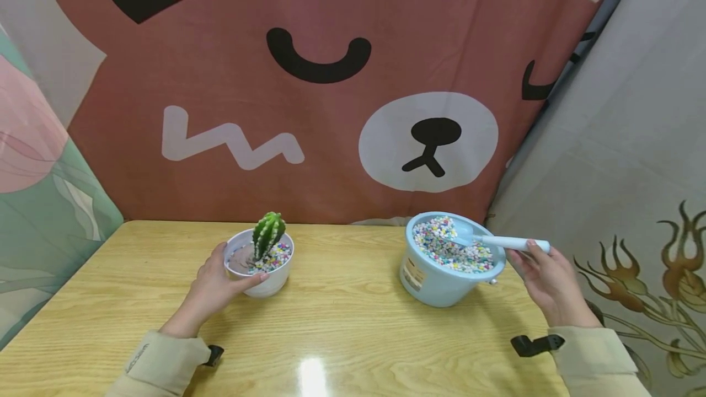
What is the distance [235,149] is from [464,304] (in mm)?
623

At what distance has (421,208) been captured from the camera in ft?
2.418

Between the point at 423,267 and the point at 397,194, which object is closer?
the point at 423,267

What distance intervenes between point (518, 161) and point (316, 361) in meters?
0.711

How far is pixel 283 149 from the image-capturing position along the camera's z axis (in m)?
0.576

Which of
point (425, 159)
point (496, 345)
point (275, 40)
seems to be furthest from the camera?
point (425, 159)

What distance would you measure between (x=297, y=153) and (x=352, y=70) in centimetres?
22.1

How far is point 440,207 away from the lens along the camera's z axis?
0.731m

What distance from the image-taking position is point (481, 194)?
0.717 metres

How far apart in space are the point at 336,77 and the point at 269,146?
0.209 metres

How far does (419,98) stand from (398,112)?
51mm

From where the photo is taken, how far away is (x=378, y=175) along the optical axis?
2.139 ft

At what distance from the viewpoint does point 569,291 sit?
14.38 inches

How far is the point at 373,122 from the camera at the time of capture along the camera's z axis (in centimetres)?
56.3

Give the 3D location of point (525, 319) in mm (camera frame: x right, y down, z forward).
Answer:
(372, 285, 555)

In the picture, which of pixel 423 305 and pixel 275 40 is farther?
pixel 423 305

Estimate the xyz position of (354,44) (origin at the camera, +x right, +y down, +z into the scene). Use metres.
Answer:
(0.007, -0.308, 0.468)

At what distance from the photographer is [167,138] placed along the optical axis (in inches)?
20.95

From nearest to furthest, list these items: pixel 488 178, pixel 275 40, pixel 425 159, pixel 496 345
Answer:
pixel 275 40 → pixel 496 345 → pixel 425 159 → pixel 488 178

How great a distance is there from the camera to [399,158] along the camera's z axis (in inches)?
24.74

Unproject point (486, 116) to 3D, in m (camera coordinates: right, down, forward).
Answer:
(0.295, -0.198, 0.563)

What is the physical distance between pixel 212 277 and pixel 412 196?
50.7 cm
